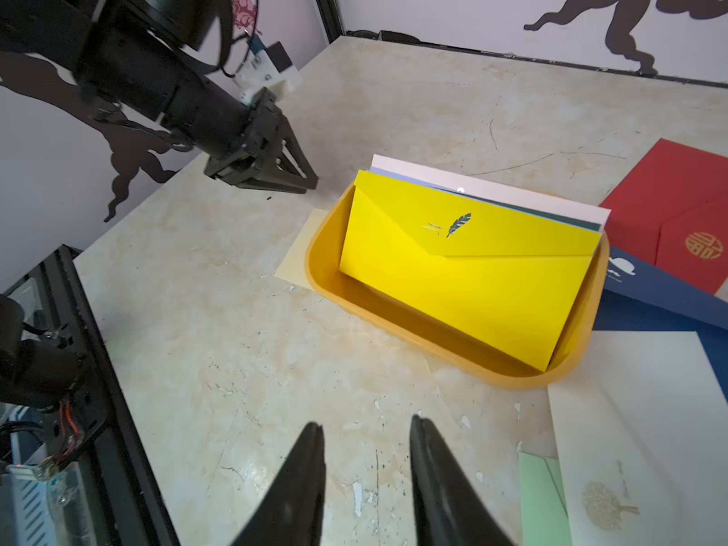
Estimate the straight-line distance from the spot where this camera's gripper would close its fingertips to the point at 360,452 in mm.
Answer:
201

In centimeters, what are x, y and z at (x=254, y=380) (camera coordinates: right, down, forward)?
(-11.8, 10.7, 33.5)

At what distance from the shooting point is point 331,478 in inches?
10.59

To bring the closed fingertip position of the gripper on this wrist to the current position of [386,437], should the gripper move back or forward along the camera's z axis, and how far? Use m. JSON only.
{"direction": "forward", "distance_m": 0.176}

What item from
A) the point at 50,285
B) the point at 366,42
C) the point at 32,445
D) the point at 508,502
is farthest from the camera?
the point at 366,42

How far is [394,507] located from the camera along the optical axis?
0.247m

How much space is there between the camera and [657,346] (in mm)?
247

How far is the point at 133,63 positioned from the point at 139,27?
1.14 inches

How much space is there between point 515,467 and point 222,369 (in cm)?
30.3

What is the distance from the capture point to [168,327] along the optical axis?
0.407 metres

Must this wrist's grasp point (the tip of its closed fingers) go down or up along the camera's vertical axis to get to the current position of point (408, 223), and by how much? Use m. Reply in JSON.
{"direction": "up", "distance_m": 0.093}

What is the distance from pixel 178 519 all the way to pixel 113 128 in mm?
607

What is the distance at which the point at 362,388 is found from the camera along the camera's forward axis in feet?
0.980

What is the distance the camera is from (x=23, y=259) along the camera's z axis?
22.04 inches

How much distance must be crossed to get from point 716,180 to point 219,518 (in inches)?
22.10

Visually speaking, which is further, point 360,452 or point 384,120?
point 384,120

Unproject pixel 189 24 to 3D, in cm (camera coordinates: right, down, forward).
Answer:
(-13.5, -18.0, 23.2)

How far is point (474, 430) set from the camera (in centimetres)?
25.7

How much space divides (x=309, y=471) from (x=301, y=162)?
0.316 meters

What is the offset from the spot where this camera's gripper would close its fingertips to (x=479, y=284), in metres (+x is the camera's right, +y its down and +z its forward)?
(0.099, -0.039, 0.170)

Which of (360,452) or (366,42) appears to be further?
(366,42)

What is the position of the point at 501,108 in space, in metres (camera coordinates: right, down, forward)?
(0.200, -0.224, 0.435)

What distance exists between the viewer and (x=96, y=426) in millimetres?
349

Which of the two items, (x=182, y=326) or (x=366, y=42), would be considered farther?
(x=366, y=42)

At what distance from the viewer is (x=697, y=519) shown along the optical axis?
0.200 metres

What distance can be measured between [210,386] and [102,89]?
0.276m

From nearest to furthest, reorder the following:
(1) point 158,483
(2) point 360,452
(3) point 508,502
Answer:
1. (3) point 508,502
2. (2) point 360,452
3. (1) point 158,483
